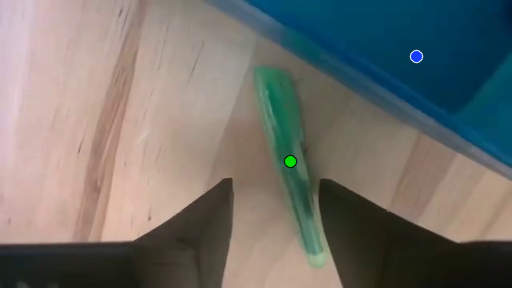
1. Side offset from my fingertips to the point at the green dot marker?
Right 0.5 centimeters.
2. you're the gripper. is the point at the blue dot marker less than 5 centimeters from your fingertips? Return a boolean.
False
